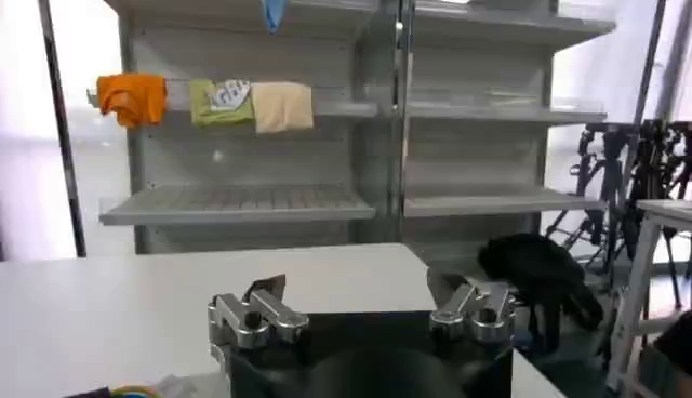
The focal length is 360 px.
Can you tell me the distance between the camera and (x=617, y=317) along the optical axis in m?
1.454

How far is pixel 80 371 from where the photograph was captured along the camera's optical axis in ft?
1.183

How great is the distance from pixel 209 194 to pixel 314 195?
16.23 inches

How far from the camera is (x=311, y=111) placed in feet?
3.874

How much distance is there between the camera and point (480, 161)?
175.1 cm

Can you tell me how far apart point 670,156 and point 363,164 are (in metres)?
1.596

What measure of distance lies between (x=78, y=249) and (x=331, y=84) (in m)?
1.098

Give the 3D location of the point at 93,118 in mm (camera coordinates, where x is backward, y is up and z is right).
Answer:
(-1567, 385, -1136)

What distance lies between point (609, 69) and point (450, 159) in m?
1.089

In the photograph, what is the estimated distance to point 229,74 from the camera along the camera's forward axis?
147.0 centimetres

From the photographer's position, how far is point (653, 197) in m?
1.793

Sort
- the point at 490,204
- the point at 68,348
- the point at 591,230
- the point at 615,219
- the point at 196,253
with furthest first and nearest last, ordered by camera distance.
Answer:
the point at 591,230, the point at 615,219, the point at 490,204, the point at 196,253, the point at 68,348

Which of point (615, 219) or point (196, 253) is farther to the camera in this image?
point (615, 219)

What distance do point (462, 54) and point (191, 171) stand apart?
4.282ft

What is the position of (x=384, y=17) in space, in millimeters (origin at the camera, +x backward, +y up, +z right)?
(-1171, 616, 112)

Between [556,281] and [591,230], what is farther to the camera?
[591,230]

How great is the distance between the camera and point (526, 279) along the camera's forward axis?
1.344 metres

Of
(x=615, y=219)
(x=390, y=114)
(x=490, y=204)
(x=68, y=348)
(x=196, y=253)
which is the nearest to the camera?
(x=68, y=348)

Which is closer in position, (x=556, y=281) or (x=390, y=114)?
(x=390, y=114)

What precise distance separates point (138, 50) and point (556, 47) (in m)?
1.813

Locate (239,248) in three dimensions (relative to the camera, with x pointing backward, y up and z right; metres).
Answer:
(-1.571, -0.186, -0.486)

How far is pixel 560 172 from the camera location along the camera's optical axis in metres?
1.853

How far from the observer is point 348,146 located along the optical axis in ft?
5.241
